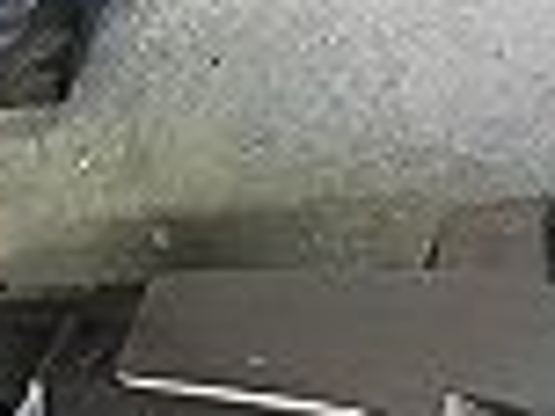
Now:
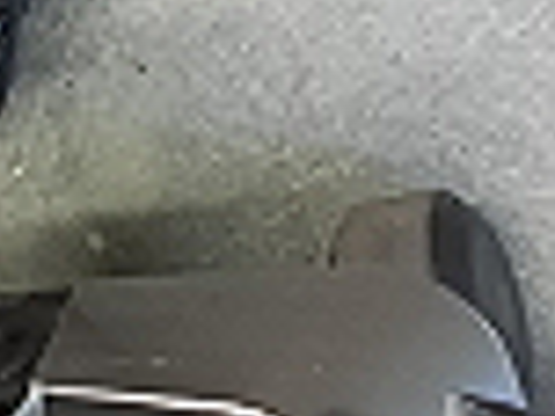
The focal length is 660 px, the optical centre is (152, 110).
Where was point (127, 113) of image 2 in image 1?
[200, 106]
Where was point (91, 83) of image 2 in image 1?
[163, 76]
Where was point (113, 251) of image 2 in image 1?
[179, 249]
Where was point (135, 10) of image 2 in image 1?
[213, 2]
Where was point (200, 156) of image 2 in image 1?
[277, 154]
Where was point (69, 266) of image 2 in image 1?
[135, 263]
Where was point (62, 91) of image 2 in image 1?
[132, 83]
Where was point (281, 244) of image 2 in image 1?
[362, 249]
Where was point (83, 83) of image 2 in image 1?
[155, 76]
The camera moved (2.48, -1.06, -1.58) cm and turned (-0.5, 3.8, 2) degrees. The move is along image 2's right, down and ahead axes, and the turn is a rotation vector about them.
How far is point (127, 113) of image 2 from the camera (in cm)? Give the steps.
Same point in image 1: (200, 106)
Lens distortion: small
Without the rotation = (200, 106) rotated by (0.5, -3.8, -2) degrees = (156, 99)
Disparity in x = 156 - 127 = 29 px
Pixels from centre = 156 - 152 = 4 px
Depth = (focal length * move right - pixels from centre * move ahead) / disparity = (660 * 2.48 - 4 * (-1.58)) / 29 = (1636.8 - (-6.32)) / 29 = 1643.12 / 29 = 56.7 cm
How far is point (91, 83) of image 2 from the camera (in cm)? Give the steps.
Same point in image 1: (163, 76)
Lens distortion: small
Without the rotation = (163, 76) rotated by (0.5, -3.8, -2) degrees = (118, 71)
Disparity in x = 118 - 91 = 27 px
Pixels from centre = 118 - 152 = -34 px
Depth = (focal length * move right - pixels from centre * move ahead) / disparity = (660 * 2.48 - (-34) * (-1.58)) / 27 = (1636.8 - 53.72) / 27 = 1583.08 / 27 = 58.6 cm
